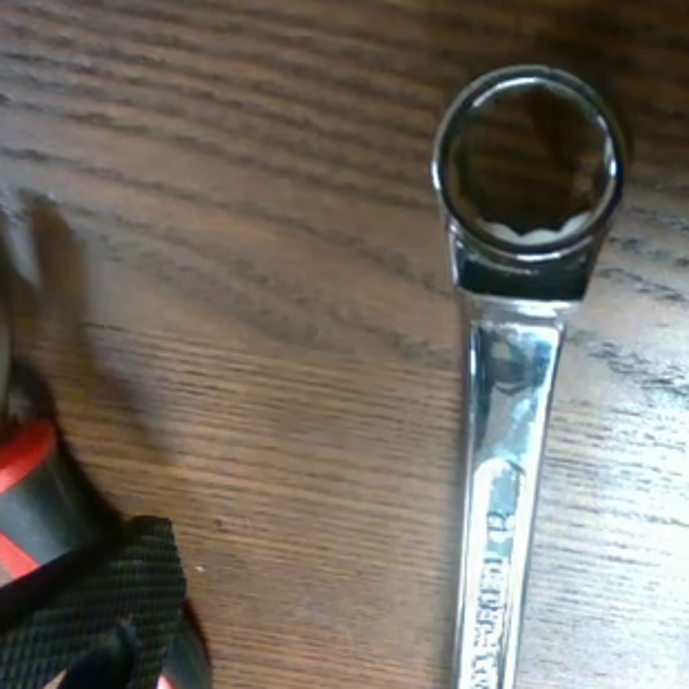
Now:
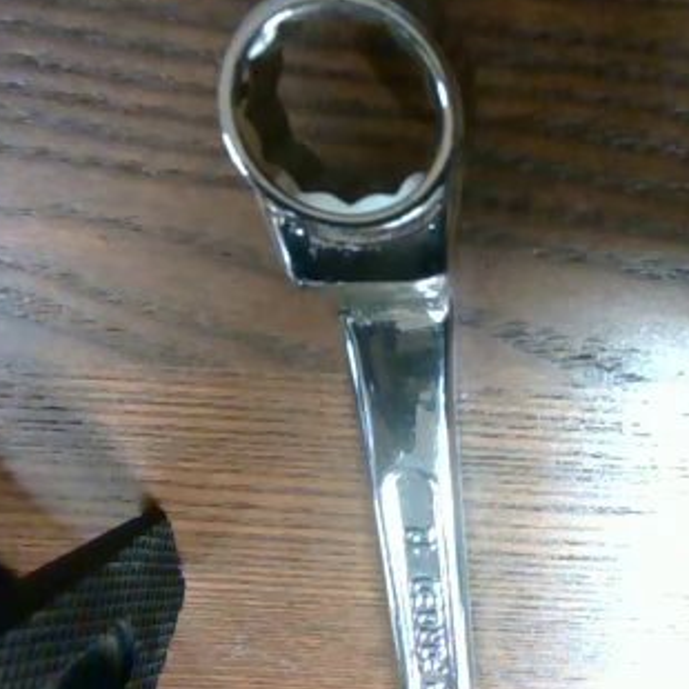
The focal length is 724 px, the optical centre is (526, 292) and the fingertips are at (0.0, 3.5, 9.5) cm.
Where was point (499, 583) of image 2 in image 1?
[549, 576]
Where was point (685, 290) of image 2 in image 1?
out of view
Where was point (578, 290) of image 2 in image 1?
[670, 323]
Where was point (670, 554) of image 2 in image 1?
out of view
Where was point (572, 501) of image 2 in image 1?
[629, 508]
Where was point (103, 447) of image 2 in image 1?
[228, 412]
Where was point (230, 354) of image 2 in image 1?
[359, 344]
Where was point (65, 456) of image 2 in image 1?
[193, 416]
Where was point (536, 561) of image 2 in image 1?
[587, 559]
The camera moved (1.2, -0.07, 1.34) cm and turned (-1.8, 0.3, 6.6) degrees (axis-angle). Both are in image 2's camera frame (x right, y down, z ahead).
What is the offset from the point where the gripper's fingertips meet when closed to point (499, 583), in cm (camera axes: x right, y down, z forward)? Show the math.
Same point in image 1: (549, 576)
Lens distortion: small
Corrected for the turn = (549, 576) rotated by (1.8, -0.3, -6.6) degrees = (576, 546)
Disparity in x = 576 - 499 = 77 px
Pixels from centre = 576 - 526 = 50 px
Depth = (focal length * move right - pixels from centre * move ahead) / disparity = (724 * 1.2 - 50 * 1.34) / 77 = (868.8 - 67) / 77 = 801.8 / 77 = 10.4 cm
Right of the camera = (x - centre x) * depth / focal length = (499 - 526) * 10.4 / 724 = -0.4 cm
Down from the camera = (y - centre y) * depth / focal length = (583 - 292) * 10.4 / 724 = 4.2 cm
From the fingertips = (right, down, depth) - fingertips = (-0.4, 4.2, 10.4) - (0.0, 3.5, 9.5) = (-0.4, 0.7, 0.9) cm
Would closing now pinch that exact spot? maybe
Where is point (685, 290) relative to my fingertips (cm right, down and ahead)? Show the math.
Same point in image 1: out of view, so can't triangulate
Estimated depth ≈ 7.7 cm
Right of the camera = (x - centre x) * depth / focal length = (685 - 526) * 7.7 / 724 = 1.7 cm
Down from the camera = (y - centre y) * depth / focal length = (290 - 292) * 7.7 / 724 = 0.0 cm
From the fingertips = (right, down, depth) - fingertips = (1.7, 0.0, 7.7) - (0.0, 3.5, 9.5) = (1.7, -3.5, -1.8) cm
Would closing now pinch that exact spot? no
